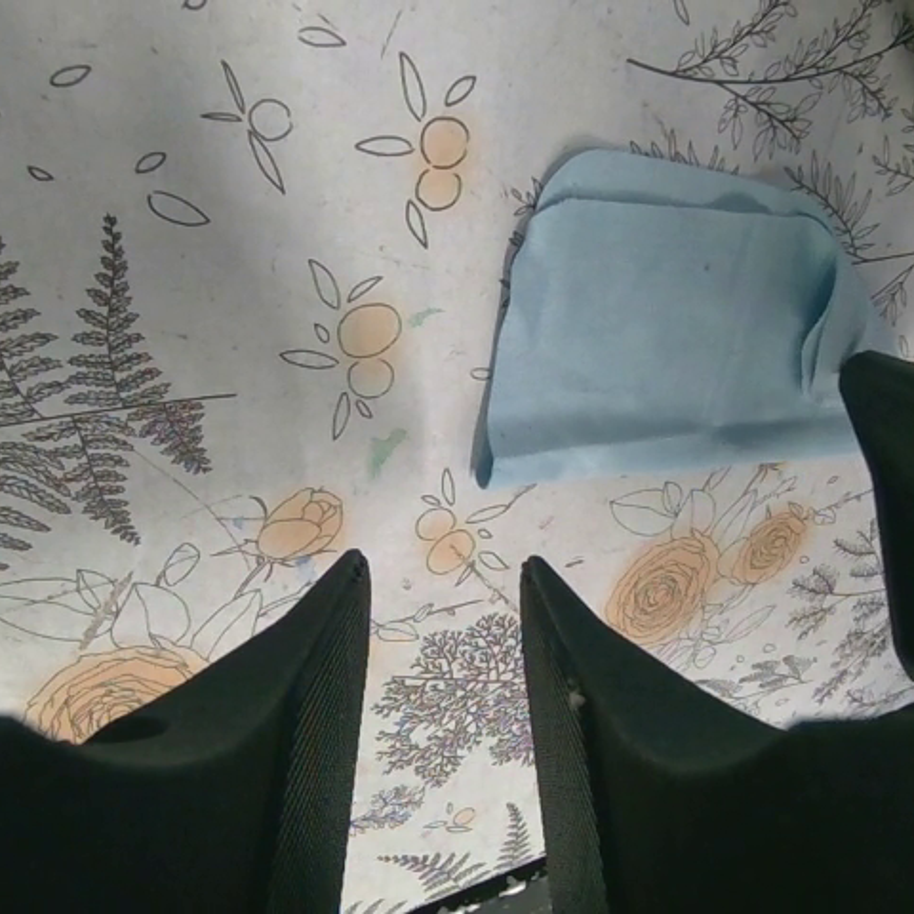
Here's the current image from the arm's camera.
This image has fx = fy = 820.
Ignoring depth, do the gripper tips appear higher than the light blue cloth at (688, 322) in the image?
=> No
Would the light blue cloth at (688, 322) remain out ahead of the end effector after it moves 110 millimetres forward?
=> No
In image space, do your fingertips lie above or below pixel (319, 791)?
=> Above
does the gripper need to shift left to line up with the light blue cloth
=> No
